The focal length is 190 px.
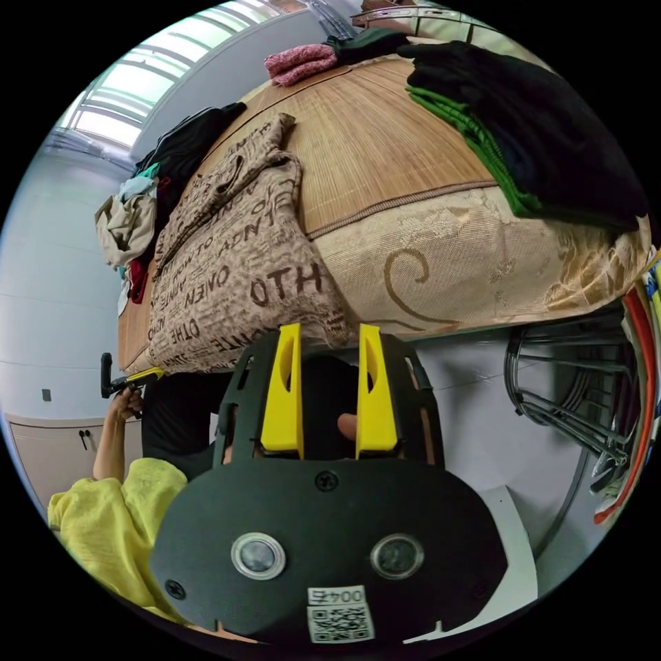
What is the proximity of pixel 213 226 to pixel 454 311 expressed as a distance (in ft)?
1.58

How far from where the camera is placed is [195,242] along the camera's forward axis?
0.37m

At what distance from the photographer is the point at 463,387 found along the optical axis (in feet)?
1.99

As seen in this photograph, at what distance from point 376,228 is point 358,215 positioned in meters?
0.03

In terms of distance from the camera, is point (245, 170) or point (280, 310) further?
point (245, 170)

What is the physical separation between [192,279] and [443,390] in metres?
0.85

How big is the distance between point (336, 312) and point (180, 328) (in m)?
0.36

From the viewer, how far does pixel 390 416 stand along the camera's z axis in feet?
0.22

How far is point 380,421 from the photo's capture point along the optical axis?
66mm

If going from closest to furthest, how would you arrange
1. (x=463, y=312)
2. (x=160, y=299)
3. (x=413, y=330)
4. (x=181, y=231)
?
(x=463, y=312)
(x=413, y=330)
(x=181, y=231)
(x=160, y=299)

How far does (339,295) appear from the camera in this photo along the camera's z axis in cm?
22.6

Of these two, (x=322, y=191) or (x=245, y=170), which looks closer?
(x=322, y=191)

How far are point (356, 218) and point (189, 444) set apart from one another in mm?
678

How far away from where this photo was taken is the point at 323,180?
223 mm

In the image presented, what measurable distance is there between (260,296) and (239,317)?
5.7 centimetres

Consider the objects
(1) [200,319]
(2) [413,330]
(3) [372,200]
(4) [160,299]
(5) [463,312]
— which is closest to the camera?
(3) [372,200]

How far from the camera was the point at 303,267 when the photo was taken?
0.683 feet

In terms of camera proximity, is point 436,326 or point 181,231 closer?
point 436,326

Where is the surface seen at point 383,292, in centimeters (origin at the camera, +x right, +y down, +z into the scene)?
(6.4, -4.9, 21.5)

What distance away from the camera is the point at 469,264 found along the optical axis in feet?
0.55

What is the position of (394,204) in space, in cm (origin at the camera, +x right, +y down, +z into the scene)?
(7.2, -14.2, 17.7)

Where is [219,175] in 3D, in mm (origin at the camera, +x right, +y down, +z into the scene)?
(-295, -432, 362)

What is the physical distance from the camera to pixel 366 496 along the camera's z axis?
0.04m
